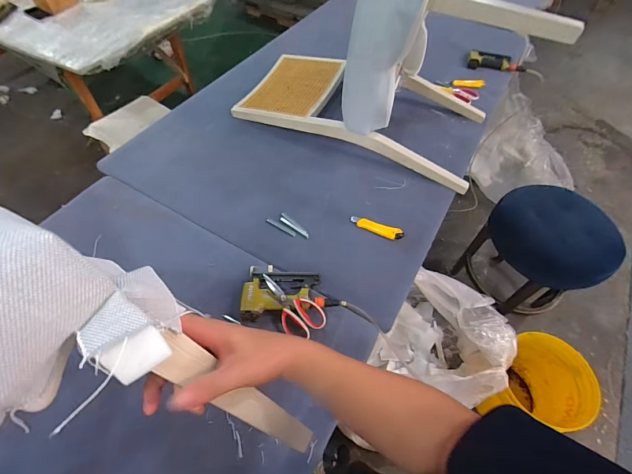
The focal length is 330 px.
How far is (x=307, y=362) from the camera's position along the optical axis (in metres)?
0.374

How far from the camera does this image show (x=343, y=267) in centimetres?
94.3

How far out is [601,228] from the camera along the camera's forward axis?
1.193 m

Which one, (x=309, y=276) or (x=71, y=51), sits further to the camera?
(x=71, y=51)

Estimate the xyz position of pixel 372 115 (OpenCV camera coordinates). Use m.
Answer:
(0.174, -0.374, 1.017)

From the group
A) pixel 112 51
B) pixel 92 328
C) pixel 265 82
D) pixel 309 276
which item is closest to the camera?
pixel 92 328

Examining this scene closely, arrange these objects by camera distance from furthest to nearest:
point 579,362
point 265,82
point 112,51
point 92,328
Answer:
point 112,51
point 265,82
point 579,362
point 92,328

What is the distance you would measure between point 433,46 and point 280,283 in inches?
53.68

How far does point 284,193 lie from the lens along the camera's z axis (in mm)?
1023

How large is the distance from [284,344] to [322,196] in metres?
0.708

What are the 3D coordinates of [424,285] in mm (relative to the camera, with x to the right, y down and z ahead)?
(358, 159, 1092)

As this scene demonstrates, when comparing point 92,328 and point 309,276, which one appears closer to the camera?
point 92,328

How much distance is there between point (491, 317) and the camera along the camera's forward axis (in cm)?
118.4

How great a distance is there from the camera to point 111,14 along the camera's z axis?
167.7 cm

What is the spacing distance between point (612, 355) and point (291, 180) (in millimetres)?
1642

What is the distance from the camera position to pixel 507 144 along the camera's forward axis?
209.0cm

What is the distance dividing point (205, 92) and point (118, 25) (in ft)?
2.170

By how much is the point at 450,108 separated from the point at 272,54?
913 mm

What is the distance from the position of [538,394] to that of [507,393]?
1.197ft

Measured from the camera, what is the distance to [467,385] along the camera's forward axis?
1078 mm

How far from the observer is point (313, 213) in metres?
1.004

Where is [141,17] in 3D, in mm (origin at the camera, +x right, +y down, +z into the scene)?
(-873, -1099, 1660)
